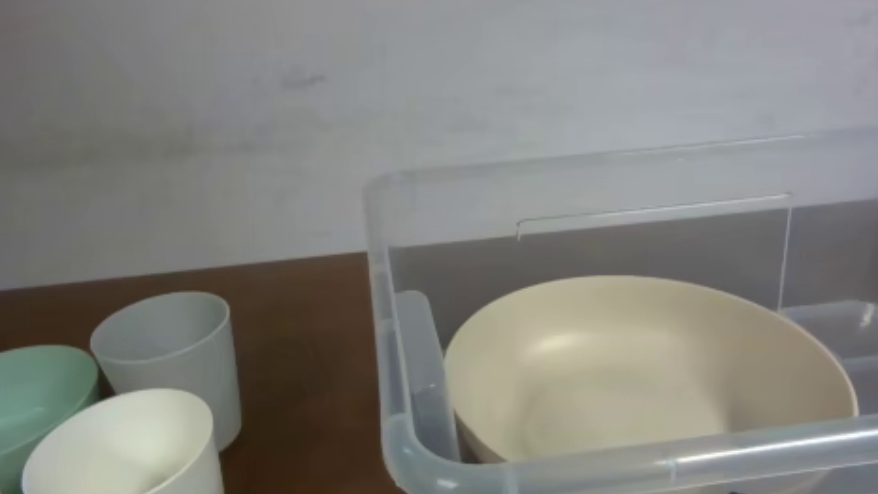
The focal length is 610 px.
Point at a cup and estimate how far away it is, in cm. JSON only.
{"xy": [164, 359], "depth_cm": 32.0}
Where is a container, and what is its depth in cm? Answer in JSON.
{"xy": [809, 221], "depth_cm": 42.3}
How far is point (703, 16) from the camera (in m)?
0.548
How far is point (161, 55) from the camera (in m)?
0.518
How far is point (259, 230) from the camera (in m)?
0.602
